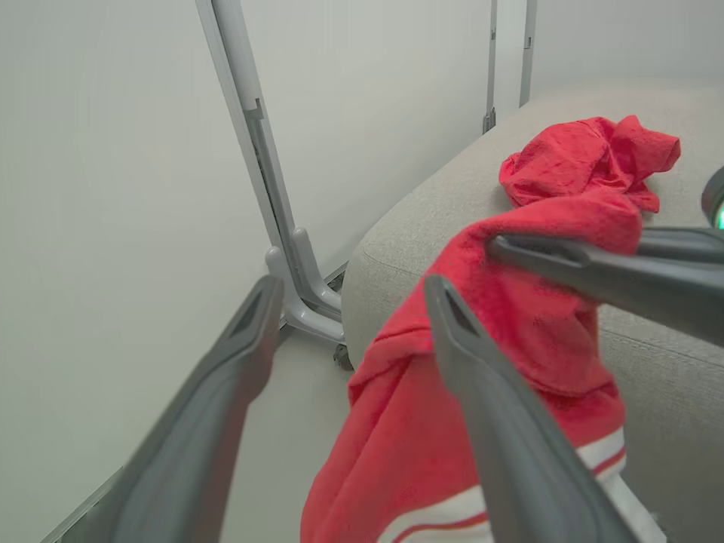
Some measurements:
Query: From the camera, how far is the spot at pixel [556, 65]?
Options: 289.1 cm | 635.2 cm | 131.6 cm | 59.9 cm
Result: 131.6 cm
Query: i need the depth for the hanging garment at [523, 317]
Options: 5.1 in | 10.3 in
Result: 5.1 in
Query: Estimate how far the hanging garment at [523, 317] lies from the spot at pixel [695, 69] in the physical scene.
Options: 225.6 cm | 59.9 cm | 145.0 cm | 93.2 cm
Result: 145.0 cm
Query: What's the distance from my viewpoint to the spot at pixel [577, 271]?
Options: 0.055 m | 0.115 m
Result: 0.115 m
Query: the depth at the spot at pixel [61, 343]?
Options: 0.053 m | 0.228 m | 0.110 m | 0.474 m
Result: 0.474 m
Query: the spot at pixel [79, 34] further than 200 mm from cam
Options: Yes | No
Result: Yes
